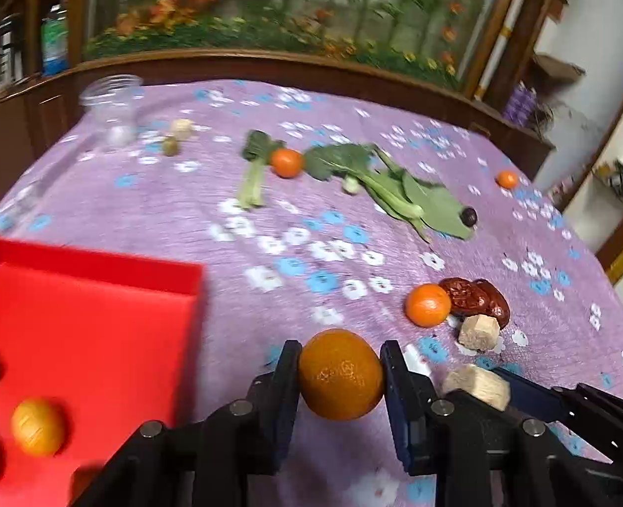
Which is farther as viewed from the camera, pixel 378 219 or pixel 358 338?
pixel 378 219

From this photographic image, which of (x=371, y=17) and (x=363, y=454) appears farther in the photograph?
(x=371, y=17)

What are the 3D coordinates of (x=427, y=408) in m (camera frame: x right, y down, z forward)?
(0.032, 0.044, 0.073)

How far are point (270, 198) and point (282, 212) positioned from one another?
24 millimetres

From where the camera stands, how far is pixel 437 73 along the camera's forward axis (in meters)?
1.149

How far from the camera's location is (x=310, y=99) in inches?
20.38

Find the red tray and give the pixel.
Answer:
[68,332]

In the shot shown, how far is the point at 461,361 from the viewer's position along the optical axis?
19.6 centimetres

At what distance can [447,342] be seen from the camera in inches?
8.15

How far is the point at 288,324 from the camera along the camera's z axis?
0.196 m

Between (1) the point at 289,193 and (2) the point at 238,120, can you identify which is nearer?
(1) the point at 289,193

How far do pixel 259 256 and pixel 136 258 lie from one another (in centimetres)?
9.5

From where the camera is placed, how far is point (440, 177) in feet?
1.341

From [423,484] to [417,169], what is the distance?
15.31 inches

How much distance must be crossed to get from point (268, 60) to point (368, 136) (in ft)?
2.675

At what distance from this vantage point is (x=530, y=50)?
37.80 inches

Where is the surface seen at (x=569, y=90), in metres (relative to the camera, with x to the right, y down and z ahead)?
(1.379, -0.939, 1.044)

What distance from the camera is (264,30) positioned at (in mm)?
976
